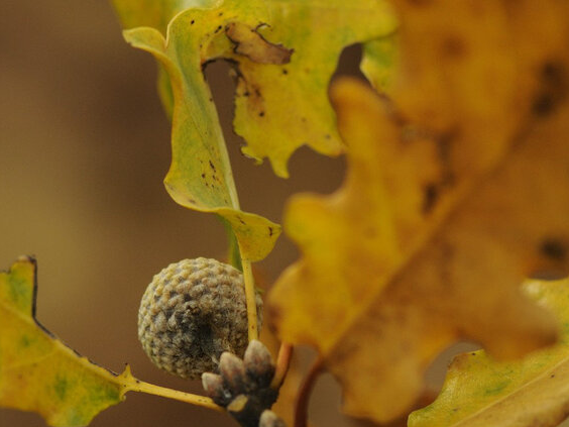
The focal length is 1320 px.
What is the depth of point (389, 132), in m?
0.116
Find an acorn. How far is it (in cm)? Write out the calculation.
Location: (194, 316)
Opposite edges: (159, 366), (229, 264)
Size in the image = sqrt((229 - 159)^2 + (366 - 264)^2) = 124 px
Actual size: about 1.4 cm
Depth = focal length * actual size / size in the image = 1320 * 1.4 / 124 = 14.9 cm
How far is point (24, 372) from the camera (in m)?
0.147
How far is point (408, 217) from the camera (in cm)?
11.9
